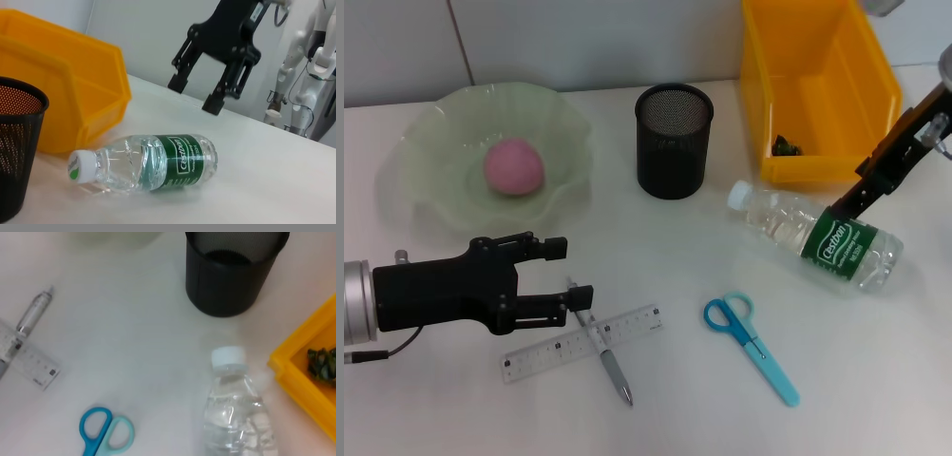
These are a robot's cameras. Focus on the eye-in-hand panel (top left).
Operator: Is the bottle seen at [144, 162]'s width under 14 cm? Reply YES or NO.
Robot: YES.
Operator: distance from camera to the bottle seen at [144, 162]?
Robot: Its depth is about 41.8 cm.
